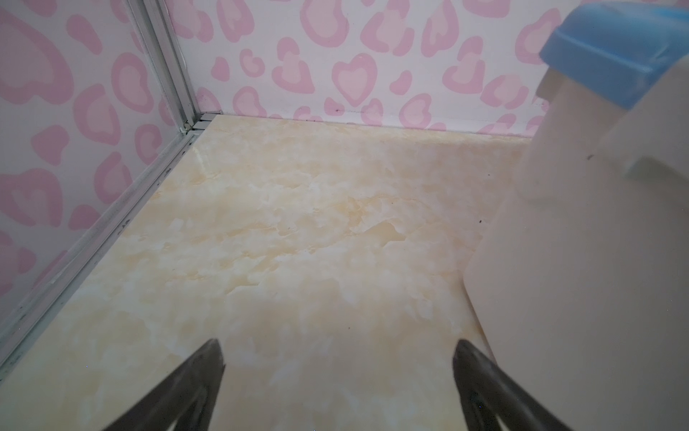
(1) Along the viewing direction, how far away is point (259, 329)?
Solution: about 186 millimeters
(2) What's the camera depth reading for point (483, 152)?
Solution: about 371 millimeters
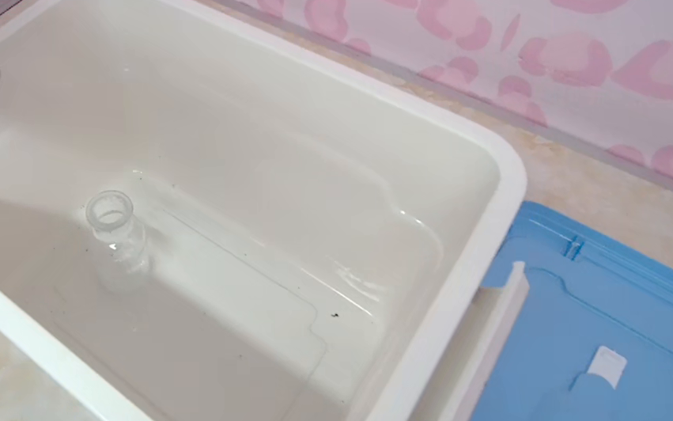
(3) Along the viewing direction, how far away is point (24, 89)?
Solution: about 343 millimeters
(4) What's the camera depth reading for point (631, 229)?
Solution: about 539 millimeters
